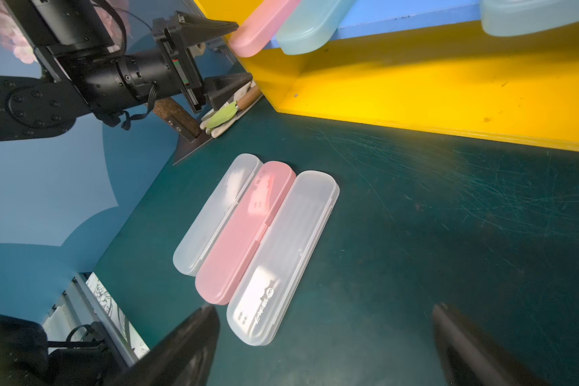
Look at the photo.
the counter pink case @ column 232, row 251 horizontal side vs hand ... Left.
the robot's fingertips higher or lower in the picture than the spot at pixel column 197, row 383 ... Higher.
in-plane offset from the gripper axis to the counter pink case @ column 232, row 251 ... 139 mm to the left / 143 mm down.
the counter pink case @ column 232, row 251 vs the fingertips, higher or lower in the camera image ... Higher.
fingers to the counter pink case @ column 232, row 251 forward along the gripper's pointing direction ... 207 mm.
